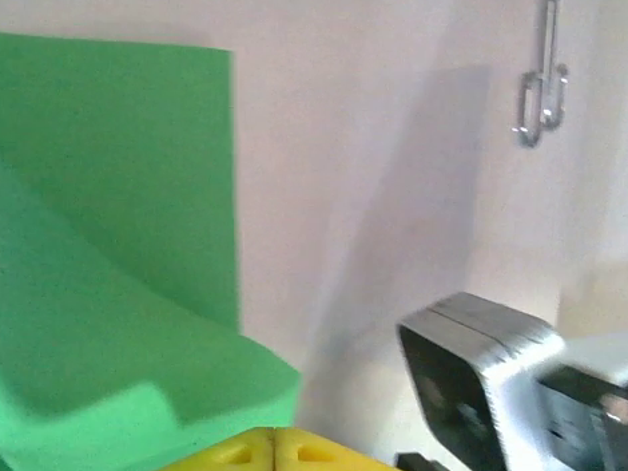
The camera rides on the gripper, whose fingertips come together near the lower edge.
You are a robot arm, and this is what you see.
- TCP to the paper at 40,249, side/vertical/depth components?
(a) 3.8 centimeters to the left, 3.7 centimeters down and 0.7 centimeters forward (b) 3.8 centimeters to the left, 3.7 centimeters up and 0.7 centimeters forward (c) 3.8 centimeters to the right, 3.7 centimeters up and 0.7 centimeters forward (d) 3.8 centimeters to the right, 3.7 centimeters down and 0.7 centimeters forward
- (b)
